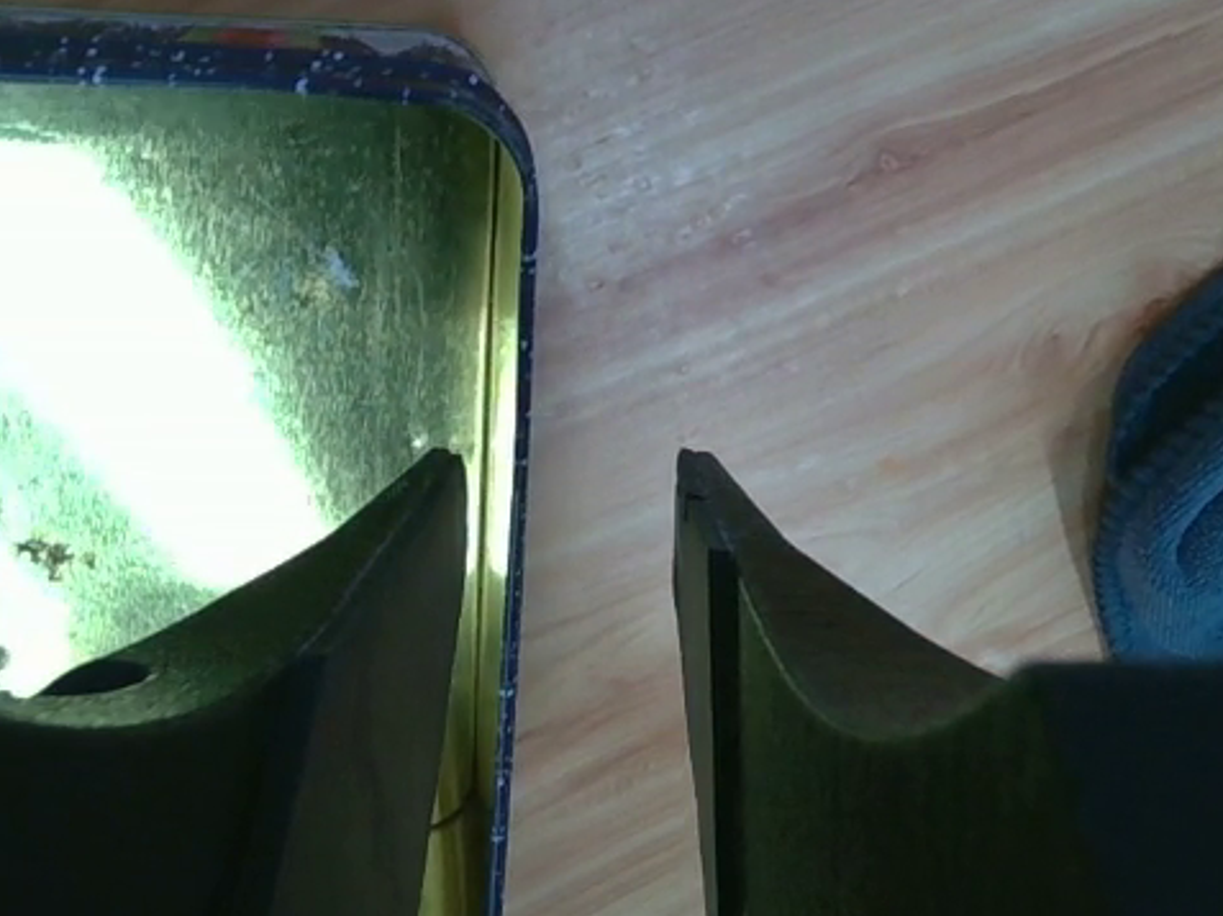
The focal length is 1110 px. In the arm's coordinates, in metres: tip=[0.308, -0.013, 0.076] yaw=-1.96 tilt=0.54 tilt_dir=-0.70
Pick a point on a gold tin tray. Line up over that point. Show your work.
Gold tin tray: pixel (29, 291)
Going straight down, the gripper lands at: (524, 333)
Gap right in the image ≈ -0.082 m
Gap up in the image ≈ 0.015 m
Image right, in the arm's axes = (cos(yaw), sin(yaw)) = (cos(-1.96), sin(-1.96)) = (-0.379, -0.925)
Image up, in the arm's axes = (-sin(yaw), cos(yaw)) = (0.925, -0.379)
Move = gap right × image right + gap up × image up = -0.082 × (-0.379, -0.925) + 0.015 × (0.925, -0.379) = (0.045, 0.070) m
Goal = tip + move = (0.308, -0.013) + (0.045, 0.070) = (0.353, 0.057) m
Distance to move = √(0.045² + 0.070²) = 0.083 m
Already lined up (within 0.02 m)? 0.083 ≥ 0.02, so no
